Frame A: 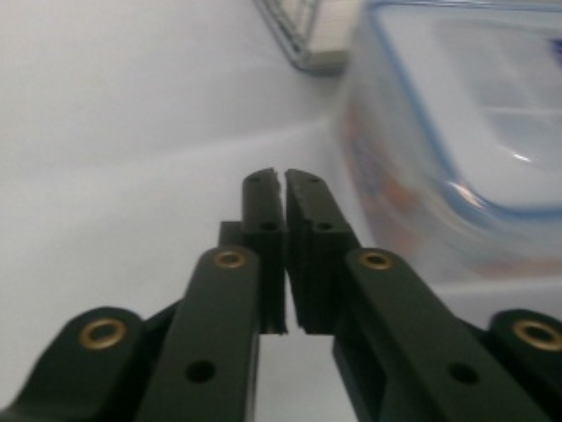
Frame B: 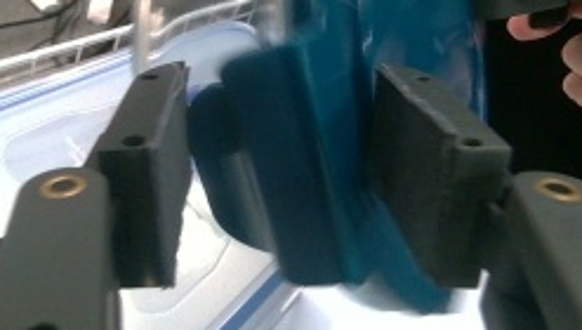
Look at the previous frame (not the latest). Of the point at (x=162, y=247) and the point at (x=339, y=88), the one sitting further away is the point at (x=339, y=88).
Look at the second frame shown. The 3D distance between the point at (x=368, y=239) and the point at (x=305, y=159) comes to 34 mm.
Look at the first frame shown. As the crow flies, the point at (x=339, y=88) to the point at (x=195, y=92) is 83 mm.
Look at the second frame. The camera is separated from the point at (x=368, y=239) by 130 mm.
